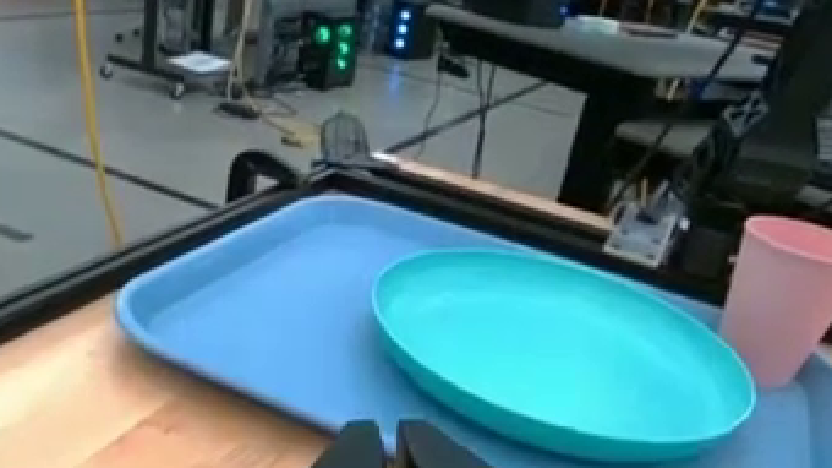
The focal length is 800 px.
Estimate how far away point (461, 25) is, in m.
1.27
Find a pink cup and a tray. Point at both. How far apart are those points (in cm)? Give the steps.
Pink cup: pixel (796, 295), depth ≈ 52.6 cm
Tray: pixel (253, 300), depth ≈ 56.9 cm
Difference in the image plane ≈ 36.6 cm
Depth difference = 56.9 - 52.6 = 4.3 cm
Total distance = √(difference in the image plane² + depth difference²) = √(36.6² + 4.3²) = 36.9 cm
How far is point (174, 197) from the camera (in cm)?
295.9
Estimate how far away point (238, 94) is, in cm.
430.6
